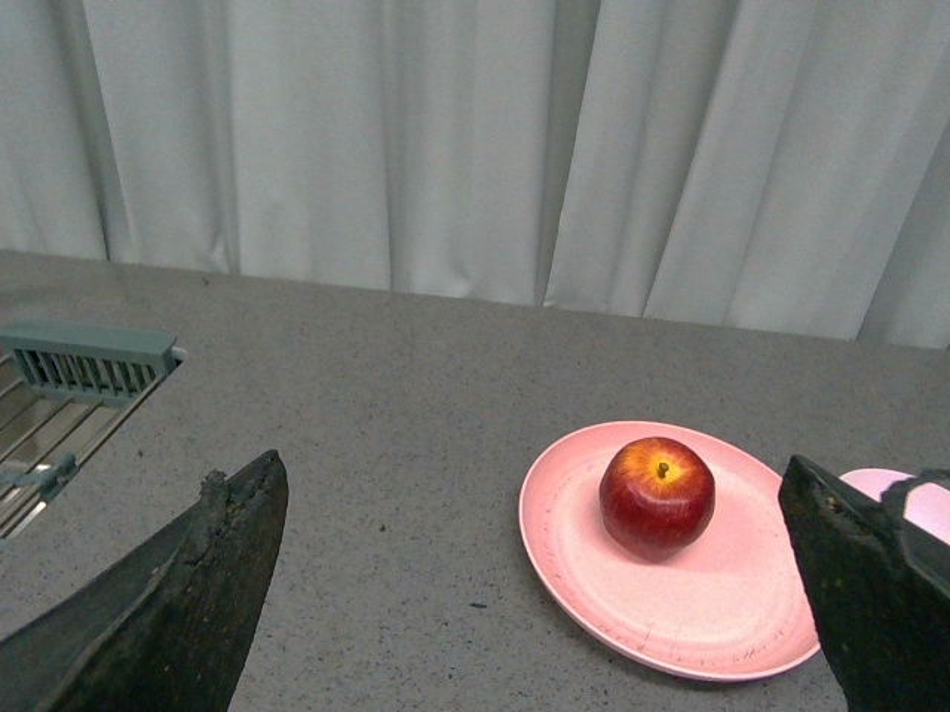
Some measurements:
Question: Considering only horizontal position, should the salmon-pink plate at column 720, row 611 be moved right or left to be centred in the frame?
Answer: left

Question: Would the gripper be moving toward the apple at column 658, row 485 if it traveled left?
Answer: No

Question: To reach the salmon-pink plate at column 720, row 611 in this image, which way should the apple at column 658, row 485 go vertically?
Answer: down

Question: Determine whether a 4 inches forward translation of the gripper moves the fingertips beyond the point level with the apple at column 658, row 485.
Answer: No

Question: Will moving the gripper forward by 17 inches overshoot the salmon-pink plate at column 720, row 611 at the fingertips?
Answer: Yes

